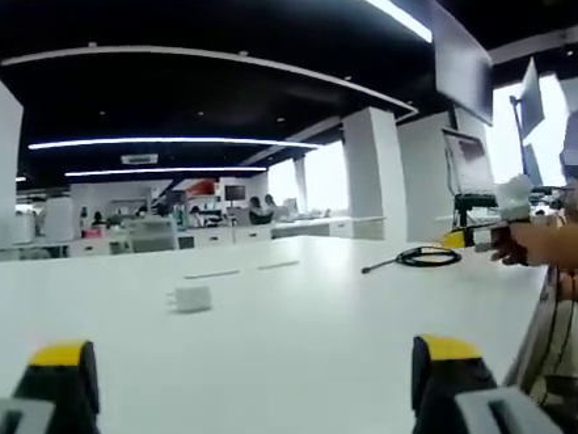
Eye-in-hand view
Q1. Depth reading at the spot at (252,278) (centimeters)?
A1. Roughly 56.7 cm from the viewpoint.

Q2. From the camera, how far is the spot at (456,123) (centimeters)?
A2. The spot at (456,123) sits about 93.0 cm away.

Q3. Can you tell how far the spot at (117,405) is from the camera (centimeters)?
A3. The spot at (117,405) sits about 13.8 cm away.

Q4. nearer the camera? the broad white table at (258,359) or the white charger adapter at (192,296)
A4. The broad white table, by the look of it.

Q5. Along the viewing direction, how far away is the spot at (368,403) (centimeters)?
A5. Looks like 15.6 cm.

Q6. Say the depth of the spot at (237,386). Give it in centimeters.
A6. The spot at (237,386) sits about 18.8 cm away.

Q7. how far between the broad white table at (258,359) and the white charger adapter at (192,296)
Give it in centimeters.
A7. My estimate is 16.8 cm.

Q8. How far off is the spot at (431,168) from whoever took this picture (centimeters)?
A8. I'd estimate 486.6 cm.

